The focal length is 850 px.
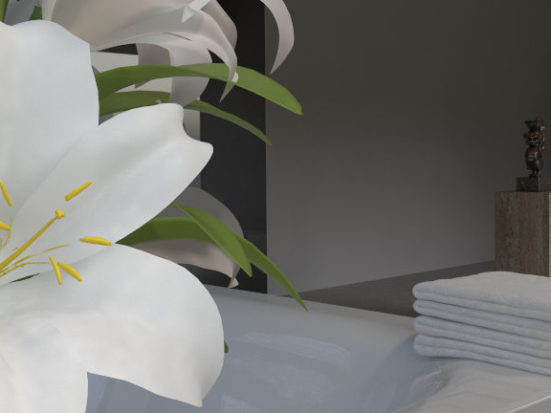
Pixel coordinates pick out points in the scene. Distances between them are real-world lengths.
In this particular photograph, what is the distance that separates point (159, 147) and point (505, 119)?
287 inches

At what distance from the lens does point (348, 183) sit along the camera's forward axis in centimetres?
591

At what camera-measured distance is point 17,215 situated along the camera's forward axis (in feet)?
1.23

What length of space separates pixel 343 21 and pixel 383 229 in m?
1.51

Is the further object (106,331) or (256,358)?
(256,358)

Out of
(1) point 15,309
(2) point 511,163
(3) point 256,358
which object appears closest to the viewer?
(1) point 15,309

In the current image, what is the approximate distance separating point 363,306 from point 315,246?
2.42ft

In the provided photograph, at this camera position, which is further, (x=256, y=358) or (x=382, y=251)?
(x=382, y=251)

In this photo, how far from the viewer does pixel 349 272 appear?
5949 mm

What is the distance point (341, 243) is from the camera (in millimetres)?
5879

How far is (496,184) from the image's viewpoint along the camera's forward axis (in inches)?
287

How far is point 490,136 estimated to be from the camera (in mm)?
7191

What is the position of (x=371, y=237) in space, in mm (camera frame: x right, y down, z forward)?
(679, 219, 6110)

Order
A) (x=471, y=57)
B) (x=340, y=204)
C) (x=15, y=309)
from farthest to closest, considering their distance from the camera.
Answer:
1. (x=471, y=57)
2. (x=340, y=204)
3. (x=15, y=309)

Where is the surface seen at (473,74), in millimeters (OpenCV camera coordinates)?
(1602, -1076, 6989)

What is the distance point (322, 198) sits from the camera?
572 cm

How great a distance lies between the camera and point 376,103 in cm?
610

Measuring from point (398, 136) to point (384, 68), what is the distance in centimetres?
51

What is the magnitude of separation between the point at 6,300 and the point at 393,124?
19.6 feet

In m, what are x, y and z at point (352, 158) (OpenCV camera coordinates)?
(0.53, -0.34, 5.93)

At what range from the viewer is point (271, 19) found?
5.32 metres

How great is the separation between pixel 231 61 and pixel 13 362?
19cm
